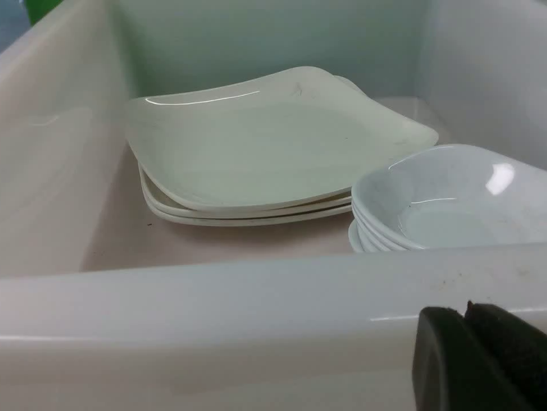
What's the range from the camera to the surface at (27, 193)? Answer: 0.310 m
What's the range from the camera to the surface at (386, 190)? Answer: 0.343 m
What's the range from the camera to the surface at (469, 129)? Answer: 0.490 m
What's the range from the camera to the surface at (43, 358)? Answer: 0.130 m
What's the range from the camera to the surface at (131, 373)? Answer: 0.132 m
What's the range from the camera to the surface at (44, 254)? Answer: 0.319 m
